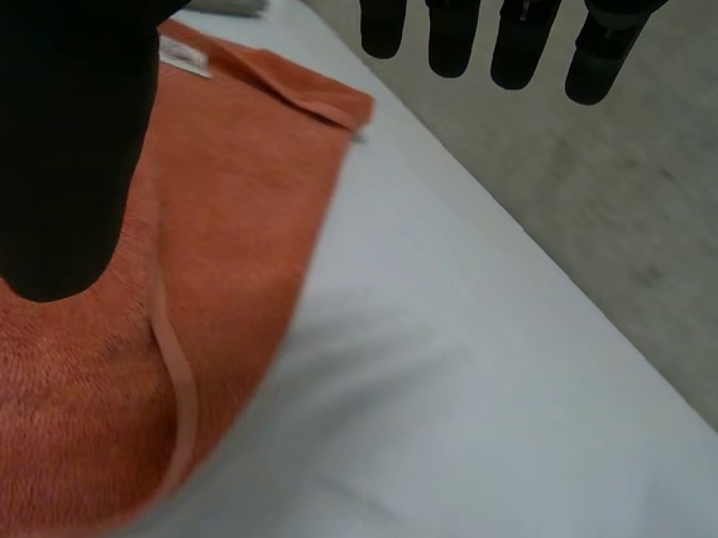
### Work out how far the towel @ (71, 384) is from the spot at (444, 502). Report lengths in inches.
~7 in

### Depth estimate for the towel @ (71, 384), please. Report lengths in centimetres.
~19 cm

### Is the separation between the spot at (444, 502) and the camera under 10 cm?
no

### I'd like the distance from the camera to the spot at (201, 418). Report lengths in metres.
~0.21 m

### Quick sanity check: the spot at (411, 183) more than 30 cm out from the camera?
yes

